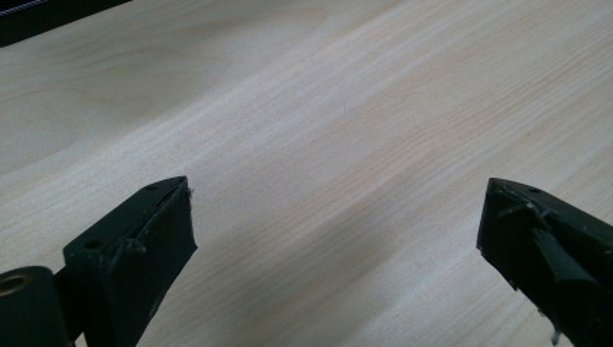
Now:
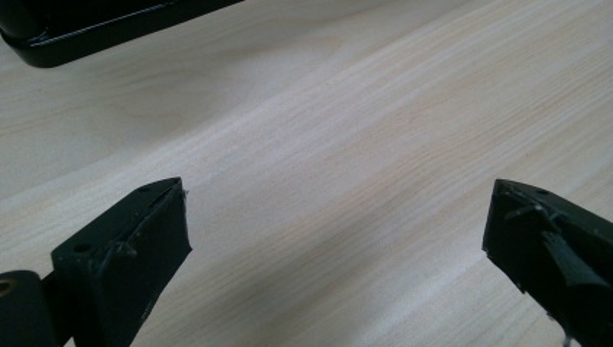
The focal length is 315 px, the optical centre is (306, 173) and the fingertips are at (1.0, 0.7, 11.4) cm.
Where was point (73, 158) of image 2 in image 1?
[30, 149]
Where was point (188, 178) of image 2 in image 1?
[159, 168]
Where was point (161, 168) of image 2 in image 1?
[129, 158]
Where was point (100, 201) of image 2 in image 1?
[63, 196]
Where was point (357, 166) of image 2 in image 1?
[345, 150]
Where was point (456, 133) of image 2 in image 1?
[452, 112]
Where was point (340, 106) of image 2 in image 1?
[326, 84]
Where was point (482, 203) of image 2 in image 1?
[479, 187]
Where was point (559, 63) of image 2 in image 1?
[565, 32]
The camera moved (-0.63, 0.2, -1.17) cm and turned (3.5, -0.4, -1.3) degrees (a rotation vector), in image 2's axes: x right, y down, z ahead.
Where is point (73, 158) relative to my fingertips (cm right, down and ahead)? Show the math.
Same point in image 1: (30, 149)
Lens distortion: small
Without the rotation = (30, 149) rotated by (-3.5, 0.4, 1.3) degrees = (35, 162)
Shift in x = 35 - 73 = -38 px
Pixels from centre = 35 - 306 = -271 px
Depth = (focal length × move right - pixels from centre × move ahead) / shift = (315 × (-0.63) - (-271) × (-1.17)) / (-38) = (-198.45 - 317.07) / (-38) = -515.52 / (-38) = 13.6 cm
Right of the camera = (x - centre x) × depth / focal length = (73 - 306) × 13.6 / 315 = -10.1 cm
Down from the camera = (y - centre y) × depth / focal length = (158 - 173) × 13.6 / 315 = -0.6 cm
From the fingertips = (right, down, depth) - fingertips = (-10.1, -0.6, 13.6) - (1.0, 0.7, 11.4) = (-11.1, -1.3, 2.2) cm
Between the fingers? no
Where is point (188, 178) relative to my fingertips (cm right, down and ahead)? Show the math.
Same point in image 1: (159, 168)
Lens distortion: small
Without the rotation = (159, 168) rotated by (-3.5, 0.4, 1.3) degrees = (162, 184)
Shift in x = 162 - 188 = -26 px
Pixels from centre = 162 - 306 = -144 px
Depth = (focal length × move right - pixels from centre × move ahead) / shift = (315 × (-0.63) - (-144) × (-1.17)) / (-26) = (-198.45 - 168.48) / (-26) = -366.93 / (-26) = 14.1 cm
Right of the camera = (x - centre x) × depth / focal length = (188 - 306) × 14.1 / 315 = -5.3 cm
Down from the camera = (y - centre y) × depth / focal length = (178 - 173) × 14.1 / 315 = 0.2 cm
From the fingertips = (right, down, depth) - fingertips = (-5.3, 0.2, 14.1) - (1.0, 0.7, 11.4) = (-6.3, -0.5, 2.7) cm
Between the fingers? no
